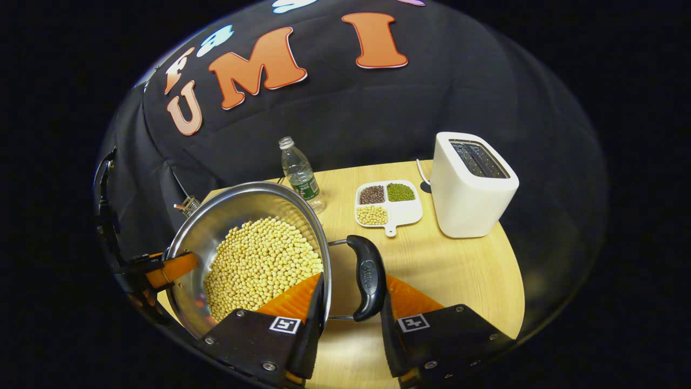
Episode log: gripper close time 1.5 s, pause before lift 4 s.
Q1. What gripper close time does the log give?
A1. 1.5 s

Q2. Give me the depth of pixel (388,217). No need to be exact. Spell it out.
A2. four hundred thirteen millimetres

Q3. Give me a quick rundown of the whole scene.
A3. A wide fisheye view shows a gripper over a light wood table, near a metal pot of pale yellow beans. Behind it are a plastic bottle, a white divided dish with different beans or grains, and a white boxy appliance. A black cloth backdrop with colourful letters hangs behind the table.

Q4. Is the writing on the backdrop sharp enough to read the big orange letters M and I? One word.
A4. Yes

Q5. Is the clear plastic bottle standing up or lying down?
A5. The bottle is standing upright.

